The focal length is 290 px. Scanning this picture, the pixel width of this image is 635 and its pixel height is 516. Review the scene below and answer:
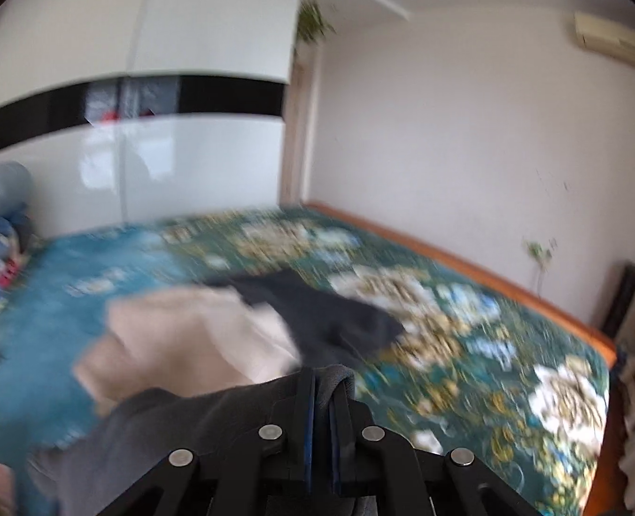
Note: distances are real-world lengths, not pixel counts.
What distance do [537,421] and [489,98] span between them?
2.247 meters

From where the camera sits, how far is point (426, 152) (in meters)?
2.263

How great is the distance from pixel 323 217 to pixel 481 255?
1.338 metres

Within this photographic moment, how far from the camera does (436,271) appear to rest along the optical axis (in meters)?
0.931

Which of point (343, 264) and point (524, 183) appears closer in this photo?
point (343, 264)

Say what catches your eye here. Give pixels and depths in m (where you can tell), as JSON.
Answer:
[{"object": "beige fleecy garment", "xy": [190, 335]}, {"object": "glossy white wardrobe", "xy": [148, 110], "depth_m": 1.283}, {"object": "black garment", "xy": [336, 317], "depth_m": 0.547}, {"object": "bed", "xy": [476, 345], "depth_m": 0.547}]

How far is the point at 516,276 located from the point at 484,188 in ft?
2.269

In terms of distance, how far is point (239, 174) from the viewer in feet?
5.783

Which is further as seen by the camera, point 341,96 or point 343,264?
point 341,96

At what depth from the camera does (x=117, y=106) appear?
116.0 cm

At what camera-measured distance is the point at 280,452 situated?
6.7cm

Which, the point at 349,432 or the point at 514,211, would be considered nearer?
the point at 349,432

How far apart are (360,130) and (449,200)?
48.97 inches

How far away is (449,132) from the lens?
2.048 m

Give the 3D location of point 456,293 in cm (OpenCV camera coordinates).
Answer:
(41.2, 9.5, 78.4)

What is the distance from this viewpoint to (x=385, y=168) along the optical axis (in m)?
2.661

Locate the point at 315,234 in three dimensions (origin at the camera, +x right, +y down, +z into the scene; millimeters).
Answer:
(-9, -99, 1193)

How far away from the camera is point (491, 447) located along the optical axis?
0.981ft
